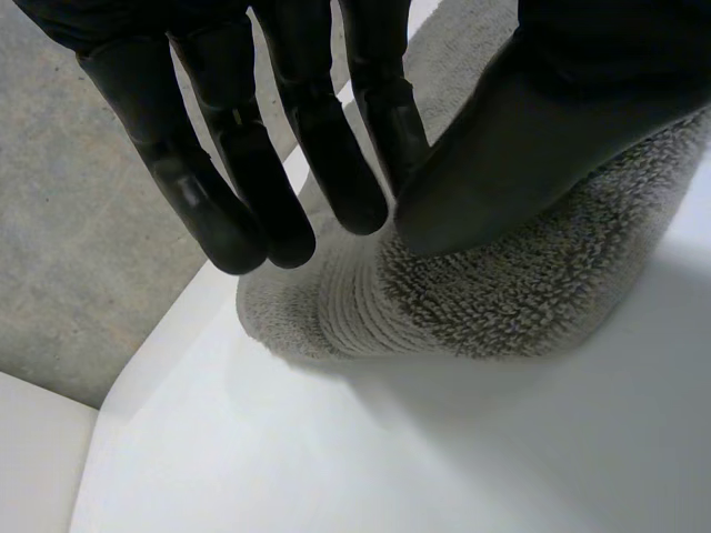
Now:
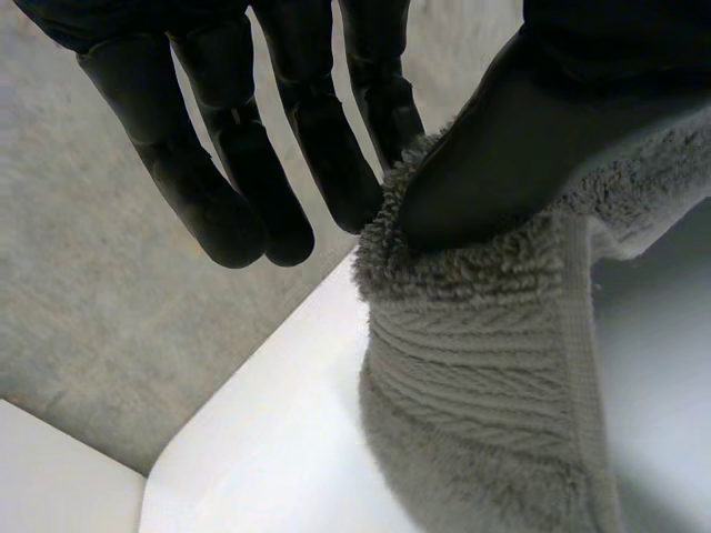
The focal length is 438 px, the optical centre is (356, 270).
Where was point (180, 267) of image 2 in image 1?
[98, 176]
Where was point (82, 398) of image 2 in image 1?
[12, 331]
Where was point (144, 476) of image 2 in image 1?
[97, 409]
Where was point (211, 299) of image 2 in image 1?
[141, 211]
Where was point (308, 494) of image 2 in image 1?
[233, 382]
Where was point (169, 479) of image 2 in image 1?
[117, 405]
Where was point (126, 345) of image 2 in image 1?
[51, 270]
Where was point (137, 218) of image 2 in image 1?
[34, 119]
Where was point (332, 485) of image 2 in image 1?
[256, 366]
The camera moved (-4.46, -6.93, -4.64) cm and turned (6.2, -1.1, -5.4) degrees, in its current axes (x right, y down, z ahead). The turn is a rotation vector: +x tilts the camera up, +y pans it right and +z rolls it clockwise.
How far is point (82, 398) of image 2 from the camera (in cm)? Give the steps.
Same point in image 1: (12, 331)
Lens distortion: small
With the camera's turn undone = (12, 331) rotated by (-6.2, 1.1, 5.4) degrees = (13, 346)
Parallax in x = 13 - 82 = -69 px
Pixels from centre = 13 - 356 = -343 px
Depth = (focal length * move right - pixels from centre * move ahead) / parallax = (438 * (-4.46) - (-343) * (-4.64)) / (-69) = (-1953.48 - 1591.52) / (-69) = -3545 / (-69) = 51.4 cm
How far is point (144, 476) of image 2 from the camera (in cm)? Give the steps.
Same point in image 1: (97, 409)
Lens distortion: small
With the camera's turn undone = (97, 409) rotated by (-6.2, 1.1, 5.4) degrees = (84, 435)
Parallax in x = 84 - 144 = -60 px
Pixels from centre = 84 - 356 = -272 px
Depth = (focal length * move right - pixels from centre * move ahead) / parallax = (438 * (-4.46) - (-272) * (-4.64)) / (-60) = (-1953.48 - 1262.08) / (-60) = -3215.56 / (-60) = 53.6 cm
